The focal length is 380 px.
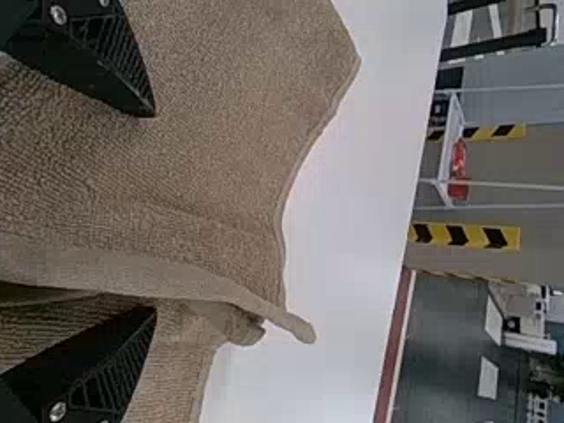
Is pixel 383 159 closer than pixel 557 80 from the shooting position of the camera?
Yes

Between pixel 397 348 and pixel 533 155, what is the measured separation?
5.357 feet

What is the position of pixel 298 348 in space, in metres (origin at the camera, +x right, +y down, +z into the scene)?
(0.015, 0.118, 0.330)

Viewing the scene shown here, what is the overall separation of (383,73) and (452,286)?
404.2cm

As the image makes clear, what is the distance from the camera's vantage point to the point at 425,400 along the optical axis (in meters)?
3.388

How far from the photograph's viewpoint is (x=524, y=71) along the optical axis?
2121 millimetres

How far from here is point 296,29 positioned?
29.6 cm

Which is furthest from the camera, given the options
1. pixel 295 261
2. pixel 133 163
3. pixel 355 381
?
pixel 355 381

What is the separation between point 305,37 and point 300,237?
16.3cm

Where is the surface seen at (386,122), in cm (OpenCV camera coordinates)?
(12.9, -10.9, 46.0)

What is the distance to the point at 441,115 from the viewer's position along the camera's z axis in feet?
7.769

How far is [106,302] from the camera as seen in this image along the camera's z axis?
199mm

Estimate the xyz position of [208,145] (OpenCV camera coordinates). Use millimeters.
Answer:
(-45, -41, 241)

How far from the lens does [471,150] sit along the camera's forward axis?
214.4 cm

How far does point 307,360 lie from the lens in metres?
0.341

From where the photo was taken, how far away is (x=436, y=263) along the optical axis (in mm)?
2503

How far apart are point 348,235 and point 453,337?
173.70 inches

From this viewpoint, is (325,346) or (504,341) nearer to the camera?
(325,346)

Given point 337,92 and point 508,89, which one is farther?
point 508,89

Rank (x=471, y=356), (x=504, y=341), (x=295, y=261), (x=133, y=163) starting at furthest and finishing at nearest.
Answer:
(x=504, y=341)
(x=471, y=356)
(x=295, y=261)
(x=133, y=163)

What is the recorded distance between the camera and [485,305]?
5653mm

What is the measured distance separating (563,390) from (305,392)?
14.328 metres

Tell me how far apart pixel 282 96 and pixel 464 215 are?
6.452 feet
